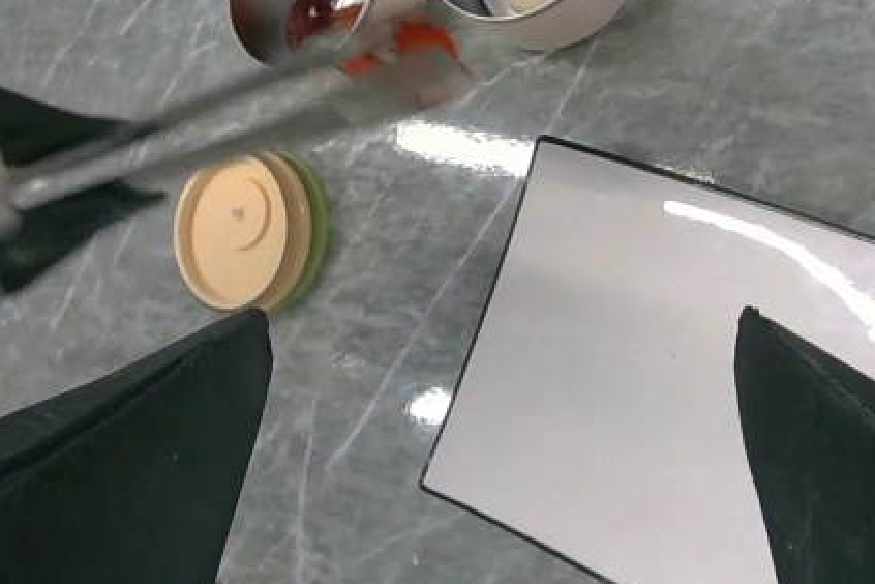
How far ahead along the tool axis is the white square plate at (675, 394) from the TCP? Give it in inches. Tell me briefly.
Approximately 4.9 inches.
How far ahead along the tool axis is the round tan lid at (249, 228) from the TCP? Give it in inches. Tell me briefly.
Approximately 10.3 inches.
Based on this wrist cam shot, is the white square plate at (675, 394) left of where the TCP is now?
no
How big is the sideways gap from the hand to the round tan lid at (249, 228), and which way? Give it in inches. Tell me briefly.
Just about 7.1 inches left.
